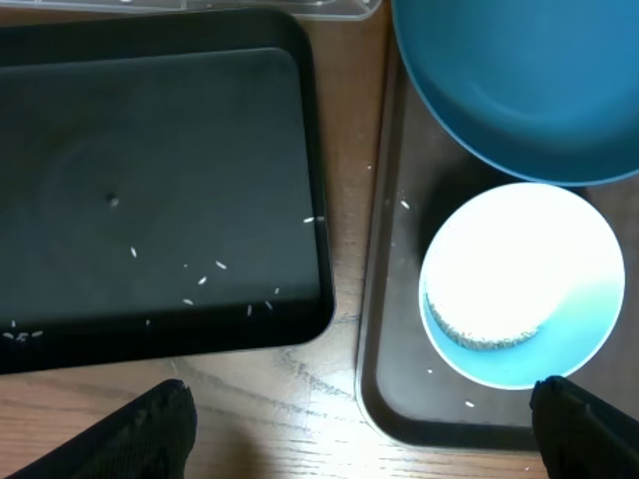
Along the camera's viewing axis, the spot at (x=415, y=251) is 29.3 centimetres out.
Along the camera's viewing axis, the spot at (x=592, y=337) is 25.5 centimetres out.
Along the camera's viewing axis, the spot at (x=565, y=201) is 24.1 centimetres out.
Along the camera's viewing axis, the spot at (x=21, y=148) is 29.6 centimetres out.
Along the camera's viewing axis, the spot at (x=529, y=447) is 30.3 centimetres out.
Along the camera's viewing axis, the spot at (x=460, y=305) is 28.0 centimetres out.
